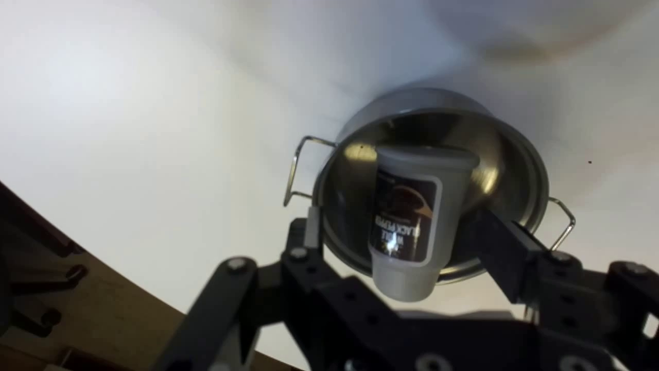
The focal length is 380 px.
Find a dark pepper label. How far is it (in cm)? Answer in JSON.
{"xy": [403, 216], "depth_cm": 15.9}
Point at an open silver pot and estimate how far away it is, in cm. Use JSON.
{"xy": [538, 177], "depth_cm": 15.0}
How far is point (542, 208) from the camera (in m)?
0.154
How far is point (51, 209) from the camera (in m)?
0.236
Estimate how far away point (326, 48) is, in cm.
16.4
